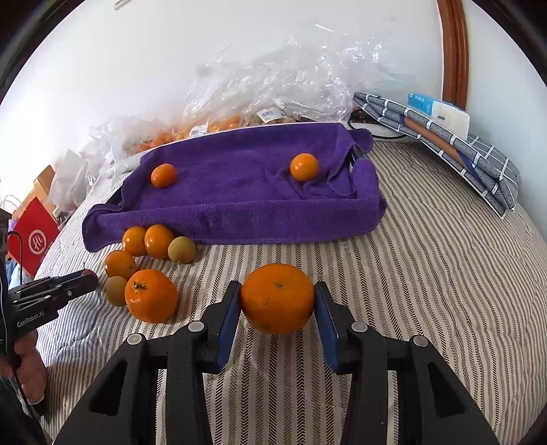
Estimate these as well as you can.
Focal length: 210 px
<question>How far into the scene is the point at <279, 136>, counting from the camera? Tell me briefly.</question>
<answer>Approximately 30 cm.</answer>
<question>Compare the depth of the point at <279, 219> and the point at <383, 376>; which is closer to the camera? Tell me briefly.</question>
<answer>The point at <383, 376> is closer.</answer>
<question>How far is the point at <241, 104> from me, looking through this camera? Tell me briefly.</question>
<answer>39 cm, roughly.</answer>
<question>what depth is the point at <352, 262> at
Tell me briefly.</question>
<answer>Roughly 15 cm.</answer>
<question>Out of the point at <223, 189> and the point at <158, 124>, which is closer in? Tell me briefly.</question>
<answer>That's the point at <223, 189>.</answer>
